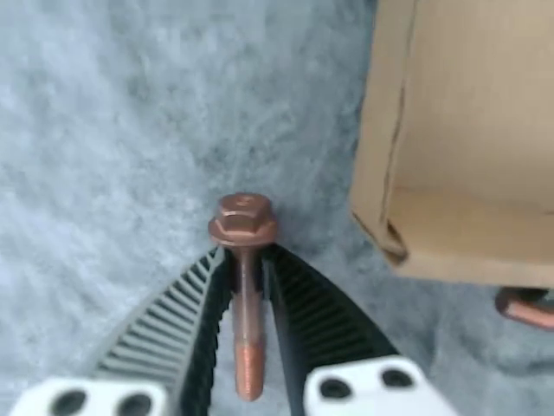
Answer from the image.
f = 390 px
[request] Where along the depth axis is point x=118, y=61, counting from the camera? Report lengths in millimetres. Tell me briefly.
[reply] About 122 millimeters from the camera.
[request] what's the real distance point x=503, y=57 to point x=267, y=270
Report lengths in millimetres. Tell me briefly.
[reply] Around 100 millimeters, point to point.
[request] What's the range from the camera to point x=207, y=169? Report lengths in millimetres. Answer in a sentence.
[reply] The camera is 131 millimeters from point x=207, y=169.
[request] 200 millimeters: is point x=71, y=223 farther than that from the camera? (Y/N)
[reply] N.
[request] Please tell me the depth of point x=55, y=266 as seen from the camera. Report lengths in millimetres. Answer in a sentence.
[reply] The camera is 139 millimeters from point x=55, y=266.
